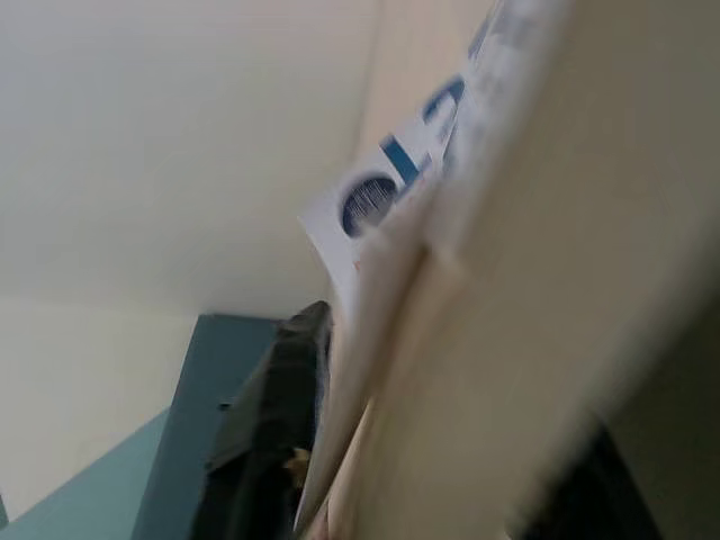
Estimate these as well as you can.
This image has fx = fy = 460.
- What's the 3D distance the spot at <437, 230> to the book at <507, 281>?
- Straight line: 18 mm.
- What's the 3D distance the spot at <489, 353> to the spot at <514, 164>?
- Around 37 mm, point to point.
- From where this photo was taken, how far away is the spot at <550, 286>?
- 86 mm from the camera.
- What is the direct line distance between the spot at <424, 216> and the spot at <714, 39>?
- I get 62 mm.
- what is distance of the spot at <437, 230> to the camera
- Roughly 95 mm.
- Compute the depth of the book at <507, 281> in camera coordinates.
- The depth is 86 mm.
